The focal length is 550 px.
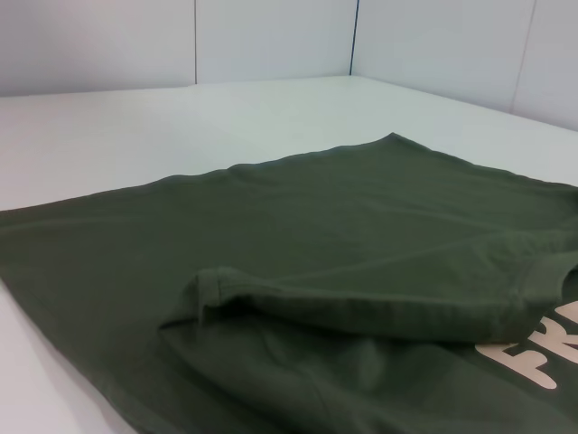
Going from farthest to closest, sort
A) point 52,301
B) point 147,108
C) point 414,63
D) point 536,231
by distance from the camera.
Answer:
point 414,63 → point 147,108 → point 536,231 → point 52,301

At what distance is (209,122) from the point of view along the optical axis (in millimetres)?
761

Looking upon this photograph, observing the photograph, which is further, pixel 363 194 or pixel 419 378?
pixel 363 194

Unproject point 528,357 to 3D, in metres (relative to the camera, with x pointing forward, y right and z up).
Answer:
(0.312, 0.138, -0.077)

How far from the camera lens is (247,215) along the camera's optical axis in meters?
0.473

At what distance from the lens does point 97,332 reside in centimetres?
31.0

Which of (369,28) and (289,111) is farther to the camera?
(369,28)

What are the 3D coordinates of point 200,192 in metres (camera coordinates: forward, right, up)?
(0.519, -0.078, 0.027)

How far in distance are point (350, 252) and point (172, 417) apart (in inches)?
8.04

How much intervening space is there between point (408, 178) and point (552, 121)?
45.5 centimetres

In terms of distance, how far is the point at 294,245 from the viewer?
425 millimetres

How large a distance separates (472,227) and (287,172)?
201mm

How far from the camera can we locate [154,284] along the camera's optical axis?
14.26 inches

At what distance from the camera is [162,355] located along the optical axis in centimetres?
29.4

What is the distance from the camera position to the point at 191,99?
883mm

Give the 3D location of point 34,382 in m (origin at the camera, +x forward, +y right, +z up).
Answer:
(0.272, -0.121, -0.079)

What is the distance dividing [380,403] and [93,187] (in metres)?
0.353

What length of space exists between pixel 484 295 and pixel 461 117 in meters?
0.609

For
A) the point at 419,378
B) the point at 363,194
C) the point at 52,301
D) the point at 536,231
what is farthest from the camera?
the point at 363,194

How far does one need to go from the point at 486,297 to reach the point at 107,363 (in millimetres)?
233

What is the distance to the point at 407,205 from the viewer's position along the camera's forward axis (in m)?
0.514

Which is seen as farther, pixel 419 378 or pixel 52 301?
pixel 52 301

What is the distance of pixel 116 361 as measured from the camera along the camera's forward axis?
0.940 feet
